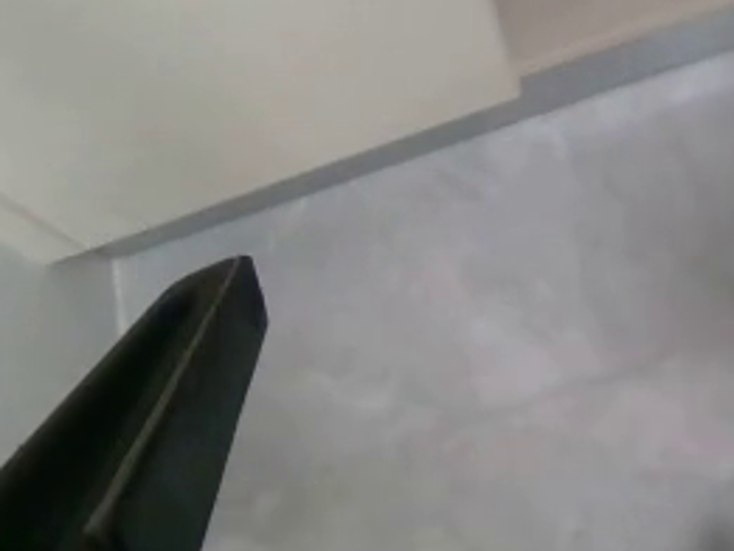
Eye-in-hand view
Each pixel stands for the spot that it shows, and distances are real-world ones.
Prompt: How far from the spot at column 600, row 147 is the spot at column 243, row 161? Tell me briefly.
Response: Looks like 12.1 inches.

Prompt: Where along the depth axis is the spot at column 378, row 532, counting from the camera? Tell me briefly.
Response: 29.1 inches.

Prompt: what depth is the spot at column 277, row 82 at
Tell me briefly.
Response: Its depth is about 26.5 inches.

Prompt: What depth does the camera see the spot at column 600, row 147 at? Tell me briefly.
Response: Close to 31.8 inches.

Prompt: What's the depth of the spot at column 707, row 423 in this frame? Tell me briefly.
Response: 27.1 inches from the camera.

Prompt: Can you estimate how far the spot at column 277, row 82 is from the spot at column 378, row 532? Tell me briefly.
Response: It comes to 13.9 inches.

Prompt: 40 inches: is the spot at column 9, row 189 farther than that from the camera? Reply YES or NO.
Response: NO

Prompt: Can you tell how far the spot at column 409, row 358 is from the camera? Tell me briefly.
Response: It's roughly 30.9 inches from the lens.

